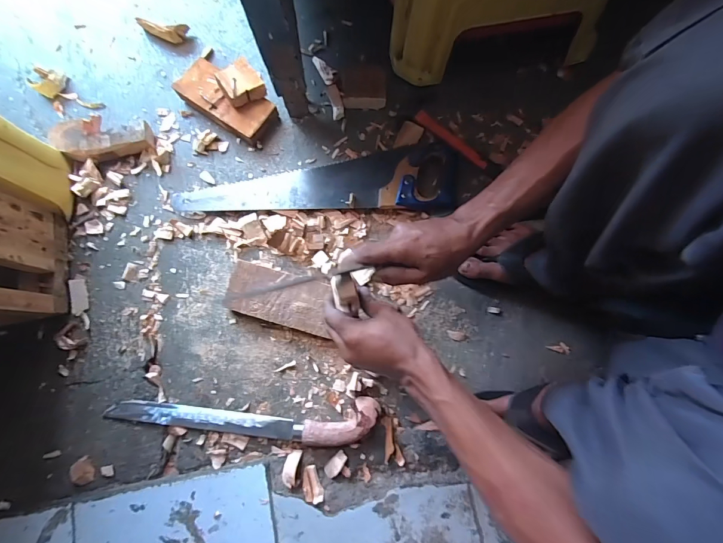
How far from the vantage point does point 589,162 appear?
0.28 metres

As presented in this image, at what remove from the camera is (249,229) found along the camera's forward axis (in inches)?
23.57

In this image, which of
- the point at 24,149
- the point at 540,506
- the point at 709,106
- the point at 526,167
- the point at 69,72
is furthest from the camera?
the point at 69,72

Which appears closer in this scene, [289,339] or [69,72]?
[289,339]

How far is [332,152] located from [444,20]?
0.26m

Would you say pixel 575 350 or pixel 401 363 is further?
pixel 575 350

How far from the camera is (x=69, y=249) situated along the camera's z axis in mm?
604

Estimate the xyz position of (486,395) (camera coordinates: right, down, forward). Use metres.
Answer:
(0.196, 0.195, 0.557)

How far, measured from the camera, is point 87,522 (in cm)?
52.7

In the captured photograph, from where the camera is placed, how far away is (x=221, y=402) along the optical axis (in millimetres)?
565

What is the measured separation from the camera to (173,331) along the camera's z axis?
1.917 ft

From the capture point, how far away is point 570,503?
29.5 cm

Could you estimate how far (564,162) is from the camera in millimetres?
365

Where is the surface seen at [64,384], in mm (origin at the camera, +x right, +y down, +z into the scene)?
(-478, 183, 572)

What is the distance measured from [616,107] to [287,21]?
416 mm

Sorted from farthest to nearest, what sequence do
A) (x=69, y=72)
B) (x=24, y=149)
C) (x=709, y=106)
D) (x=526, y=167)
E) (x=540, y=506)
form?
(x=69, y=72)
(x=24, y=149)
(x=526, y=167)
(x=540, y=506)
(x=709, y=106)

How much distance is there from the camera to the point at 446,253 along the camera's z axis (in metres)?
0.39

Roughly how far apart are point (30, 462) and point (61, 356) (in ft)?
0.54

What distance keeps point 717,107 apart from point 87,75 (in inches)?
35.39

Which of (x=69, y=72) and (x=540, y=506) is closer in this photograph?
(x=540, y=506)

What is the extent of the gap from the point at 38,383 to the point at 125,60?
1.939 ft

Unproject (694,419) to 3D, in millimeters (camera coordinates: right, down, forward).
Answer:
(181, 80, 193)

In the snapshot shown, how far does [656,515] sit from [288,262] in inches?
20.66
